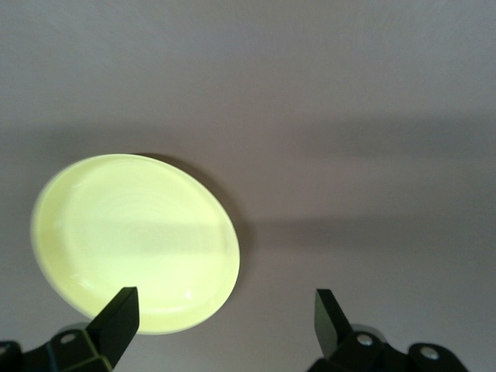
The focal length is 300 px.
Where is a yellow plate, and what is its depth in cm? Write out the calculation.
Pixel: (121, 221)
Endpoints: (34, 210), (237, 274)
Span in the image = √((237 - 34)² + (274 - 210)²) = 213 px
Real span ≈ 18.9 cm
Distance = focal length · real span / span in the image = 300 · 18.9 / 213 = 26.6 cm
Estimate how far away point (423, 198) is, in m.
0.26
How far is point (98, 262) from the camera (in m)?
0.29
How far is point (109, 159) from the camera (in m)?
0.25
